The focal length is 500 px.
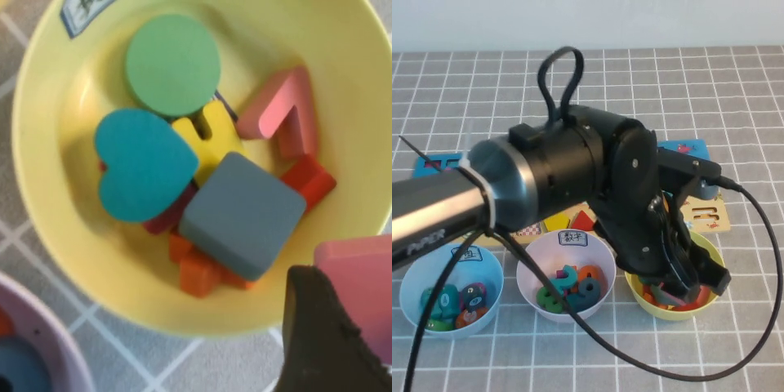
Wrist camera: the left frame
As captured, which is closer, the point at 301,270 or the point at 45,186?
the point at 301,270

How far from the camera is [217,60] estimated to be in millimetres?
171

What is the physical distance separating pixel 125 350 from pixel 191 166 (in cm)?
7.7

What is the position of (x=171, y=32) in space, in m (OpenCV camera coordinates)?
(-0.008, -0.055, 0.167)

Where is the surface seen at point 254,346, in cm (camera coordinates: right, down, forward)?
(2.4, 6.1, 20.1)

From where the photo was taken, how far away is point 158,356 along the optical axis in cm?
19.2

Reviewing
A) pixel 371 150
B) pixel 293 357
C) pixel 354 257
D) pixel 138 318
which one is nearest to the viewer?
pixel 293 357

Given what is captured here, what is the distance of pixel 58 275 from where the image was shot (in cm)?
18.1

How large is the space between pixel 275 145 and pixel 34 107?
92 millimetres

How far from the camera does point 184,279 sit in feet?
0.536

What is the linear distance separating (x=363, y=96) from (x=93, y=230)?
10.1 centimetres

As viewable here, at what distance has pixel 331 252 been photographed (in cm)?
11.3

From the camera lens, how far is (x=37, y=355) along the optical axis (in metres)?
0.169

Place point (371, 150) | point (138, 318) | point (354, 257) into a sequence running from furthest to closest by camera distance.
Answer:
1. point (371, 150)
2. point (138, 318)
3. point (354, 257)

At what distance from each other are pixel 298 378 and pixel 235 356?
139mm

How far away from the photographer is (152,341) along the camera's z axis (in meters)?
0.191

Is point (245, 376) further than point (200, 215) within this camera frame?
Yes

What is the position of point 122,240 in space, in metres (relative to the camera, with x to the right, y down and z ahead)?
(-0.026, 0.016, 0.174)

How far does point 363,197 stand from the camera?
0.557 feet

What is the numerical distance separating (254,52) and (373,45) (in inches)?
1.68

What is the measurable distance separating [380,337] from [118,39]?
0.122 meters

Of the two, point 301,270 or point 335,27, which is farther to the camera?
point 335,27

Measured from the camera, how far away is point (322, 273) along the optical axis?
0.109 m
